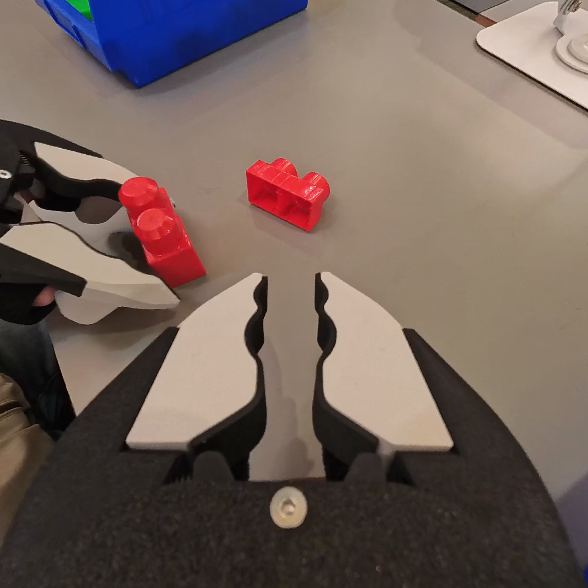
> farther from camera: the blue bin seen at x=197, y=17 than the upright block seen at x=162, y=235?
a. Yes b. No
a
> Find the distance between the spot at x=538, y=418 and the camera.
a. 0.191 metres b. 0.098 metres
a
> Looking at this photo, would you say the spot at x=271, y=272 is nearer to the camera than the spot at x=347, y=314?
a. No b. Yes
a
